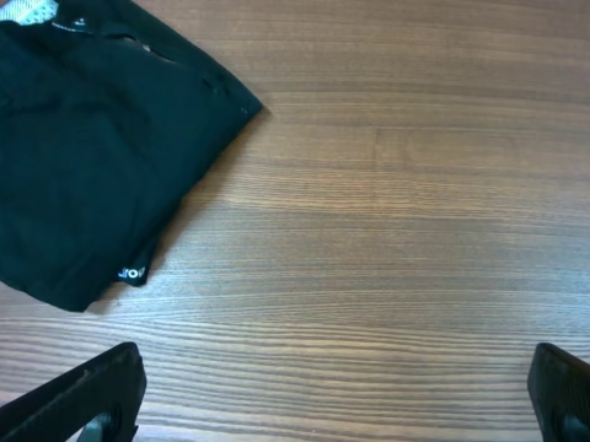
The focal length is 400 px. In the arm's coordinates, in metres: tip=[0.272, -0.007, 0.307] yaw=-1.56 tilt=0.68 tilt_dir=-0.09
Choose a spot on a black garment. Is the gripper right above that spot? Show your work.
Black garment: at (97, 112)
Where the gripper would land: (312, 323)
Gap right in the picture ≈ -0.199 m
Gap up in the picture ≈ 0.186 m
Picture right, in the arm's axes = (cos(yaw), sin(yaw)) = (cos(-1.56), sin(-1.56)) = (0.011, -1.000)
Picture up, in the arm's axes = (-sin(yaw), cos(yaw)) = (1.000, 0.011)
Move = gap right × picture right + gap up × picture up = -0.199 × (0.011, -1.000) + 0.186 × (1.000, 0.011) = (0.184, 0.201) m
Target = tip + move = (0.272, -0.007) + (0.184, 0.201) = (0.456, 0.194) m
Distance to move = √(0.184² + 0.201²) = 0.273 m
Lined up (within 0.02 m)? 0.273 ≥ 0.02, so no
